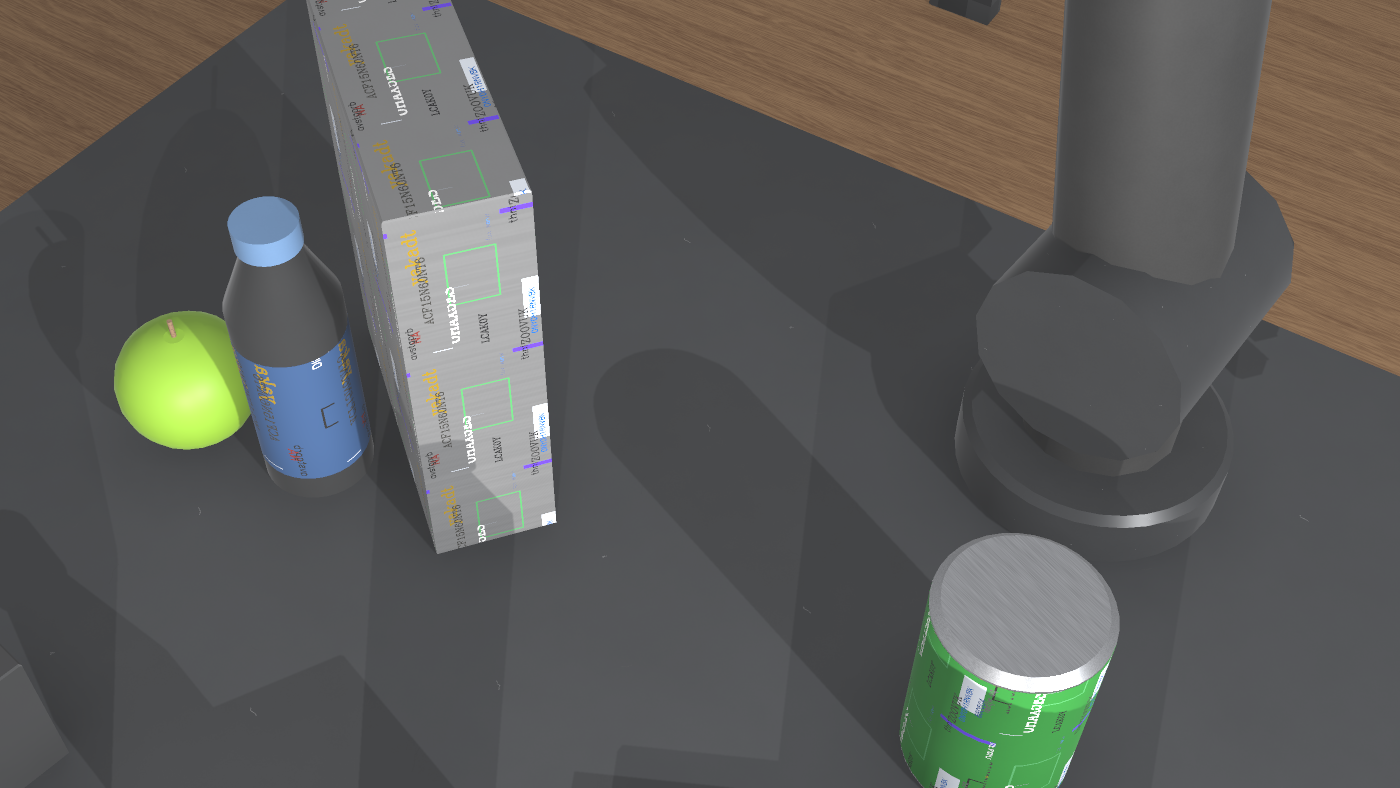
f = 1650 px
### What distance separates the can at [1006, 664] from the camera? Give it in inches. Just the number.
24

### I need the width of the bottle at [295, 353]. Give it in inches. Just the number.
2

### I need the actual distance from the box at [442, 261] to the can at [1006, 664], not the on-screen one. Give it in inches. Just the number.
10

